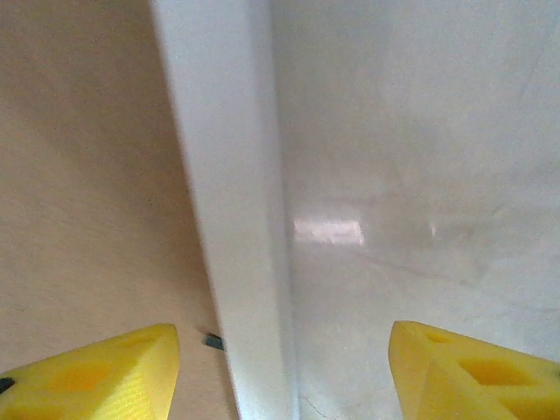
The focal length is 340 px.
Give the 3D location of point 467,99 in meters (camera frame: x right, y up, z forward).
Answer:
(0.049, 0.029, 0.088)

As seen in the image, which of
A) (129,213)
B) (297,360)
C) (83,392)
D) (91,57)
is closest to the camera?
(83,392)

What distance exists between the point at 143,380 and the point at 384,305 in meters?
0.08

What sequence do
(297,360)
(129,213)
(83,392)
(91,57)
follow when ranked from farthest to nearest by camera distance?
(297,360)
(129,213)
(91,57)
(83,392)

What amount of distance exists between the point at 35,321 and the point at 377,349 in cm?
14.9

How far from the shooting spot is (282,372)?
0.12 meters

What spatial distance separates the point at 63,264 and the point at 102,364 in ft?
0.26

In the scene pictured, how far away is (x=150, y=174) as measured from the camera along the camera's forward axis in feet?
0.36

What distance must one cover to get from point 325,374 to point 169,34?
13.6 cm

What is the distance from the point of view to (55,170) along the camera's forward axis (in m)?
0.11

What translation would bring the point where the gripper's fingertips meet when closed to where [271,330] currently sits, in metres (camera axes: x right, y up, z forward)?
(-0.003, -0.004, 0.021)

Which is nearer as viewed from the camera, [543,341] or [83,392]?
[83,392]

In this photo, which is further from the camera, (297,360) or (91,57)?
(297,360)

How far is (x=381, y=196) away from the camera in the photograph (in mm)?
103

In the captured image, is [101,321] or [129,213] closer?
[129,213]

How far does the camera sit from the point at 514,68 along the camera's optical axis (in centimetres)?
8.3

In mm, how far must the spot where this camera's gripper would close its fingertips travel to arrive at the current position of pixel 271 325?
20

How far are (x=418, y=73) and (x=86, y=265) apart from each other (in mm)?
132

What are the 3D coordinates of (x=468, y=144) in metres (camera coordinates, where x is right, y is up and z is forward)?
(0.053, 0.018, 0.093)

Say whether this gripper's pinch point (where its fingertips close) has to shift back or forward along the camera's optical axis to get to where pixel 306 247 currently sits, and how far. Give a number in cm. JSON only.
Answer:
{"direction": "forward", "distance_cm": 2.3}

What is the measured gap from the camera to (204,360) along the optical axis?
15.0 centimetres

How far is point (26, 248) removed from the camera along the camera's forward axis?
0.13 meters

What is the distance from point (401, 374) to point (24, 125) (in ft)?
0.43

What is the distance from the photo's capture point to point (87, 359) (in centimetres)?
7.2

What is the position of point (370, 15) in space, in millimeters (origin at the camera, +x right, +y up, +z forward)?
(23, 47, 82)

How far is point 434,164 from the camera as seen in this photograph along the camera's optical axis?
0.318 feet

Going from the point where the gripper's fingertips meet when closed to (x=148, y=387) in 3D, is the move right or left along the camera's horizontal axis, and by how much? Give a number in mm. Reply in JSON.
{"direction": "left", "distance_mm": 30}
